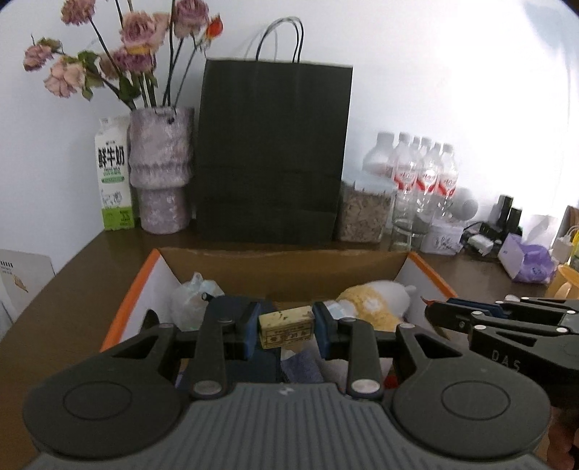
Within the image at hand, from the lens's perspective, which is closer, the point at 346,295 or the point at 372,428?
the point at 372,428

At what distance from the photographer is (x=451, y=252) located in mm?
504

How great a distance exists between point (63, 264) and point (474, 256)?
1134 mm

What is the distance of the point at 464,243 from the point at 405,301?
0.388 metres

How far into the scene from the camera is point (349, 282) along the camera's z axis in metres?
0.346

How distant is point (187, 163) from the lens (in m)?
0.455

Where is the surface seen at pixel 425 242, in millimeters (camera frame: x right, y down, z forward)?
(282, 1, 502)

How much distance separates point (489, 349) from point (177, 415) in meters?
0.136

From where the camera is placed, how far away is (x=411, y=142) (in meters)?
0.506

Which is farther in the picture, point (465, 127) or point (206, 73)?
point (465, 127)

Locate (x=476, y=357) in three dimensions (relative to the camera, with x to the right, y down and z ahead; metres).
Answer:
(0.057, 0.035, 0.061)

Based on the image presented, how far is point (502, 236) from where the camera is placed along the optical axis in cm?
57.2

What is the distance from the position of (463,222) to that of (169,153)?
26.32 inches

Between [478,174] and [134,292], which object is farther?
[478,174]

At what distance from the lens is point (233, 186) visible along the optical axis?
17.87 inches

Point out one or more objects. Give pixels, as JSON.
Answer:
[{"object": "clear bag", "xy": [192, 300]}]

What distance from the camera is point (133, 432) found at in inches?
1.50

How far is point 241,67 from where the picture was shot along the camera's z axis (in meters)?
0.379
